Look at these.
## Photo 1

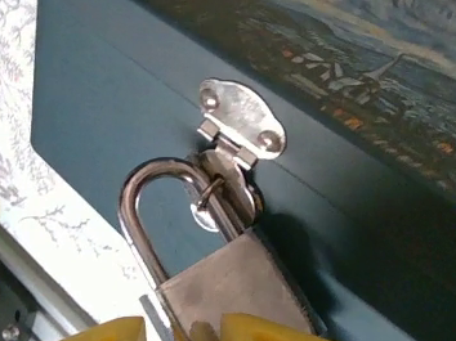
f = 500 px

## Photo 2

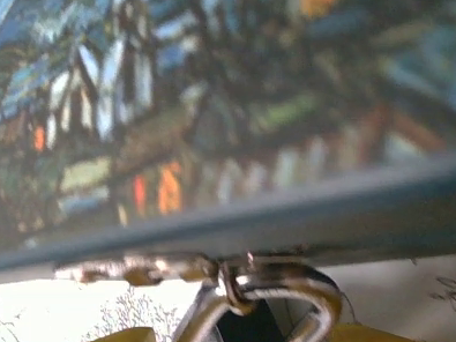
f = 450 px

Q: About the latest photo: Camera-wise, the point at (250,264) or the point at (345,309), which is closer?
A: point at (250,264)
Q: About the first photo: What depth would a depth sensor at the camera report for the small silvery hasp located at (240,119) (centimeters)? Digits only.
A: 10.3
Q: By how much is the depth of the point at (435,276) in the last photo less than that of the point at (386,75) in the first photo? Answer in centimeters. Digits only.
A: 2.6
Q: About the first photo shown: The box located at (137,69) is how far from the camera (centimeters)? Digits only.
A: 11.9
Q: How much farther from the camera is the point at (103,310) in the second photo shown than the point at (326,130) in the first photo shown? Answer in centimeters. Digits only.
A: 7.1
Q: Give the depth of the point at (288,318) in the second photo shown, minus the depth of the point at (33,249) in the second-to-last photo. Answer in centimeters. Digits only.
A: -27.3
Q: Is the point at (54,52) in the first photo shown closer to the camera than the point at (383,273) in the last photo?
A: no
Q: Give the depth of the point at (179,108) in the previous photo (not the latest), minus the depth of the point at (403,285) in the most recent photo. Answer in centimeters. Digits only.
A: 2.1
